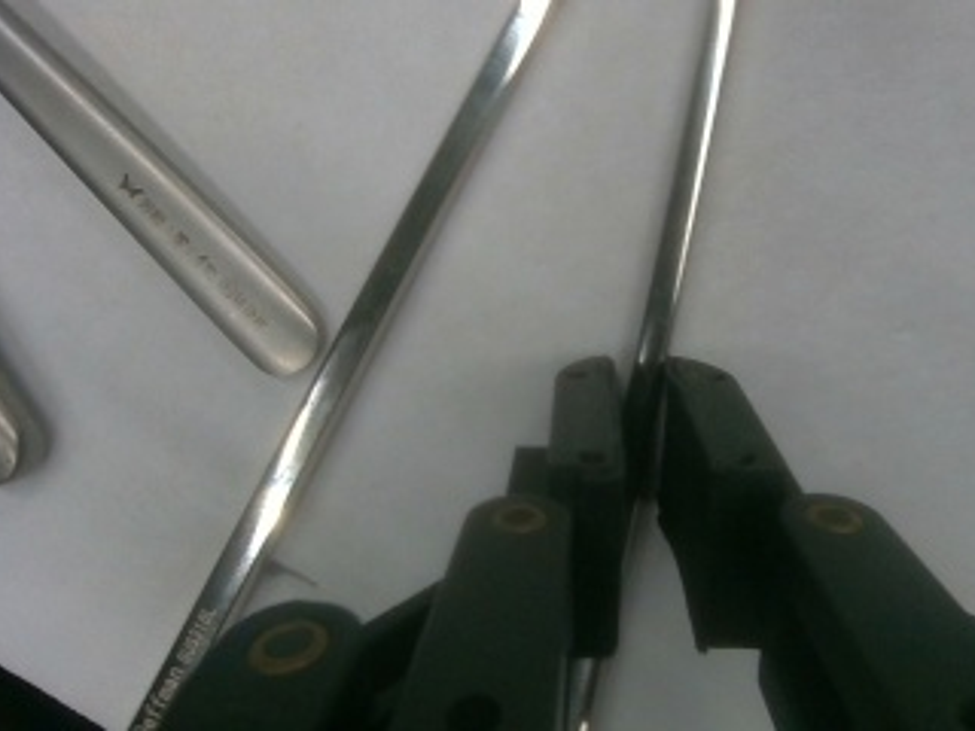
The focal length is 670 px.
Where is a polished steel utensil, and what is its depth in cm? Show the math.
Position in the image: (257, 309)
Edge pixels: (105, 199), (158, 149)
Apparent size = sqrt((158 - 105)^2 + (199 - 149)^2) = 73 px
True size: about 1.1 cm
Distance = focal length * true size / apparent size = 670 * 1.1 / 73 = 10.1 cm
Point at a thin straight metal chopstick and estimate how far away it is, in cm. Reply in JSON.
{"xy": [248, 549], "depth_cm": 11.4}
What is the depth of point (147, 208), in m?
0.102
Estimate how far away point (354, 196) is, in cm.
10.4
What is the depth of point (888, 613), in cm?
5.4
